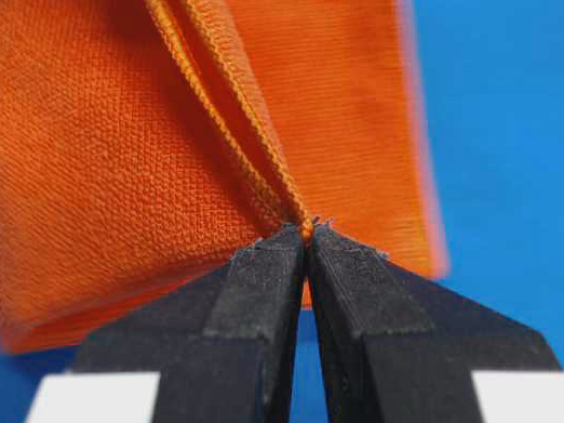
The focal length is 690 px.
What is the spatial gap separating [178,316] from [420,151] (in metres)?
0.155

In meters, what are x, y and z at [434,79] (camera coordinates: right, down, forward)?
(0.056, -0.048, 0.253)

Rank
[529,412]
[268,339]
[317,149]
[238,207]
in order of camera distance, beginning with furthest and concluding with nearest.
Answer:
[317,149], [238,207], [268,339], [529,412]

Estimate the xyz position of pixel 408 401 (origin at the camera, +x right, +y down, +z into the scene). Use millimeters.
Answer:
(14, 21, 77)

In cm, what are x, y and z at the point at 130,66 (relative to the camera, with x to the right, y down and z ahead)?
(-4.5, -4.3, 20.4)

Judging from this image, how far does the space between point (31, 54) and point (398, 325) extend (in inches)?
6.46

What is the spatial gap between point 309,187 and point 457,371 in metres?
0.148

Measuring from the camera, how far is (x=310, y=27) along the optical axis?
0.246 m

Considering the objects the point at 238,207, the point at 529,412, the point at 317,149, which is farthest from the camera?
the point at 317,149

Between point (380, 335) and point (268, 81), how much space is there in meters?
0.158

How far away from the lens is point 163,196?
183mm

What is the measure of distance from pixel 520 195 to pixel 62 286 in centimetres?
15.4

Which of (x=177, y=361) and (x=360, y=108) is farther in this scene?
(x=360, y=108)

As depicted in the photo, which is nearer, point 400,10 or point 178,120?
point 178,120

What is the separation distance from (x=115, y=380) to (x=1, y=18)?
181mm

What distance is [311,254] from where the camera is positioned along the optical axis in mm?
150

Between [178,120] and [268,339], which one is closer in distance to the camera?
[268,339]

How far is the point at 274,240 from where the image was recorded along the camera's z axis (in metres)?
0.147

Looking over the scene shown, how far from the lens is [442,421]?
73mm

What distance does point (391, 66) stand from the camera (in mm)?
243

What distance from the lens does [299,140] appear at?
0.231 meters

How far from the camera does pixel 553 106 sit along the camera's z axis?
0.249 metres

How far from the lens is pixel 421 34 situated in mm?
259
